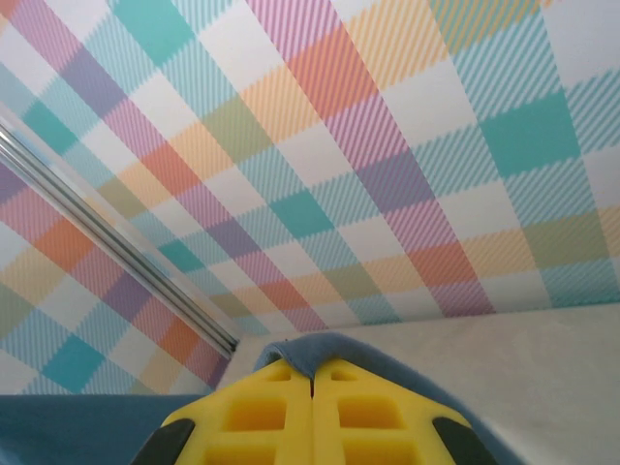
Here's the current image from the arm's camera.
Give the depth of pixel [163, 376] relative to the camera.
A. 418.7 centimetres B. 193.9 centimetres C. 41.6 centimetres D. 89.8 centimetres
D. 89.8 centimetres

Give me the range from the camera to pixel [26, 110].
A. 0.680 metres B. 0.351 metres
A. 0.680 metres

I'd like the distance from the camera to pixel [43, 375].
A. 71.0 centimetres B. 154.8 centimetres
A. 71.0 centimetres

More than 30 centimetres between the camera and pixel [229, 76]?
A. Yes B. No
A. Yes

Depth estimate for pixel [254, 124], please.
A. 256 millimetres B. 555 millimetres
B. 555 millimetres

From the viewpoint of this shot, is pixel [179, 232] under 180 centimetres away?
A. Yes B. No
A. Yes

